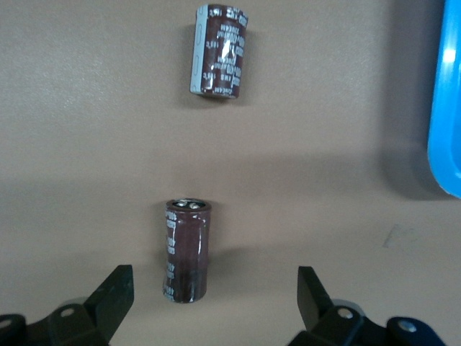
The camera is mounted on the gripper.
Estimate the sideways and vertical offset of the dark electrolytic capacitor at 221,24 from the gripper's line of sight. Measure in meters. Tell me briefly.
0.004 metres right and 0.143 metres up should do it.
